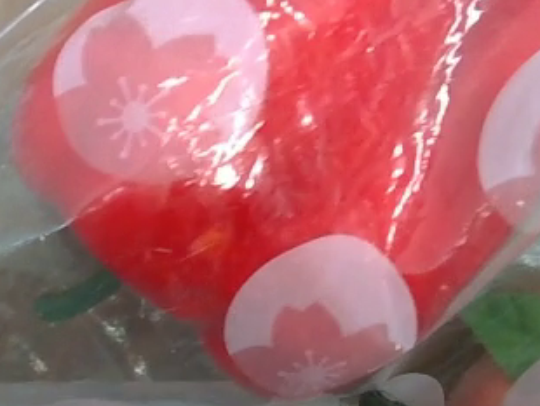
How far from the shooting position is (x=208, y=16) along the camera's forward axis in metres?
0.097

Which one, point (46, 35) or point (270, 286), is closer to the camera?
point (270, 286)

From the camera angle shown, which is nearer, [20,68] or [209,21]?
[209,21]

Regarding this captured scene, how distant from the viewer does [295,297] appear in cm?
10.1

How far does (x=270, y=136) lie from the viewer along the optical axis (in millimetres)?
99

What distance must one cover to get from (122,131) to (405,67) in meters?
0.043

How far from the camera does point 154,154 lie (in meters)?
0.095

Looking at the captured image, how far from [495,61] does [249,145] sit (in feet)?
0.137

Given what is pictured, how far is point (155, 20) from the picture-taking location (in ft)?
0.317

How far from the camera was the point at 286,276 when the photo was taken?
0.330 ft

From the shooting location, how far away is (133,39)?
0.317 feet

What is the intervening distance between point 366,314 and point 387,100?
3.2 centimetres

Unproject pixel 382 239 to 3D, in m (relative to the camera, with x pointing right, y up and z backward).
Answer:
(0.017, -0.006, -0.104)

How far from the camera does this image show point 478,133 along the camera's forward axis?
110mm

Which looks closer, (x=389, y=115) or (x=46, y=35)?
(x=389, y=115)

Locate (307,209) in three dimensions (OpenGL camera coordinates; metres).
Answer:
(0.005, -0.001, -0.101)

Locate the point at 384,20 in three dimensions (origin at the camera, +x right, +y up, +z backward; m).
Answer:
(0.016, 0.026, -0.106)

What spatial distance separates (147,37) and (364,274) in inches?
1.81

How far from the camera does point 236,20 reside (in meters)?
0.098

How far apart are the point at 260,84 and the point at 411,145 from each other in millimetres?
25
